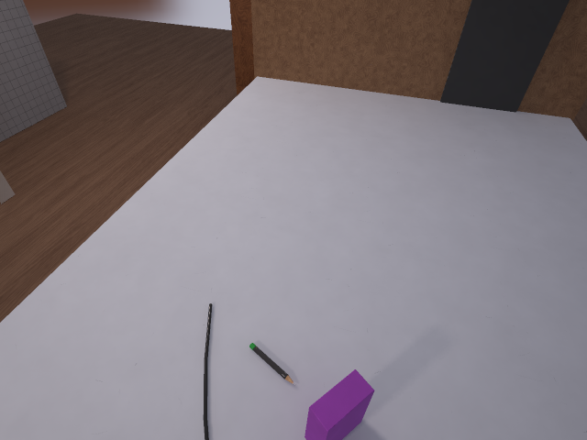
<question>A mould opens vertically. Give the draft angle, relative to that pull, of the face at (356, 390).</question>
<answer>90 degrees</answer>
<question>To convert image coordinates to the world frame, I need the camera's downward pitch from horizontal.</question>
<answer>41 degrees</answer>
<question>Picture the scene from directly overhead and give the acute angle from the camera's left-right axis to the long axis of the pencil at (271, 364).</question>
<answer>41 degrees</answer>
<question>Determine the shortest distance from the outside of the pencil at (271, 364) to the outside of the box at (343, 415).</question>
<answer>5.6 centimeters</answer>
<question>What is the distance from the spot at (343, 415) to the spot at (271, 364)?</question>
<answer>15.3 centimeters</answer>
